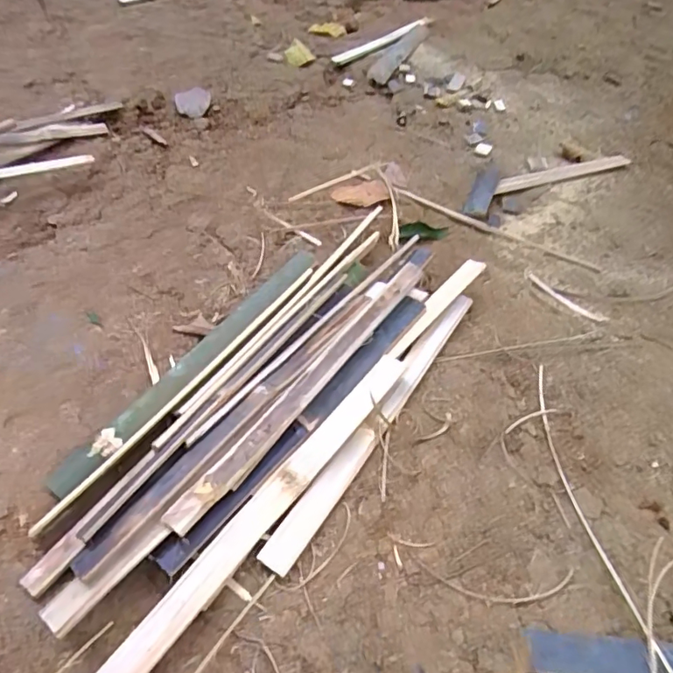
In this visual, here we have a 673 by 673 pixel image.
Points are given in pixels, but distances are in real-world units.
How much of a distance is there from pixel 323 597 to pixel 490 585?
0.15 meters

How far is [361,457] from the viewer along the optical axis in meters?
0.55

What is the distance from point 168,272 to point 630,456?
1.983 ft

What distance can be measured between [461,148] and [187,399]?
0.65 meters

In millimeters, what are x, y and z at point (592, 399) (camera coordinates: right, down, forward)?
(298, 73, 621)

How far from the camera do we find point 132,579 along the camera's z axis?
476 millimetres

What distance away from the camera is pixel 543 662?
43.0cm

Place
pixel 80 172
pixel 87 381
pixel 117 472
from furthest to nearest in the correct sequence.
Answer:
pixel 80 172 > pixel 87 381 > pixel 117 472

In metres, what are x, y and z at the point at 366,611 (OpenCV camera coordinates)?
(0.026, 0.240, 0.466)

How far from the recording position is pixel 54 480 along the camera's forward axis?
0.54 metres

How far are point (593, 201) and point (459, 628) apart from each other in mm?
682

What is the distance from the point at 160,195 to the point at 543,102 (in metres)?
0.74

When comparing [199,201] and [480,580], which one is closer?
[480,580]

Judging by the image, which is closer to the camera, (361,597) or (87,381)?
(361,597)

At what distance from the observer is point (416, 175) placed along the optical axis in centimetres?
87.2

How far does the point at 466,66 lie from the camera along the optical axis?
1103 mm

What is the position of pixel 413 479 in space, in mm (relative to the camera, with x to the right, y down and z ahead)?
(79, 145, 543)

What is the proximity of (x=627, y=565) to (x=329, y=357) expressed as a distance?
0.34 meters

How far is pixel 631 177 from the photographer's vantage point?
0.89m

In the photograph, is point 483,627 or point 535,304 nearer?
point 483,627

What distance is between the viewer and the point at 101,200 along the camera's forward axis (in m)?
0.84

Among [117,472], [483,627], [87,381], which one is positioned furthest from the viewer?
[87,381]

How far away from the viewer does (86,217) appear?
807 mm
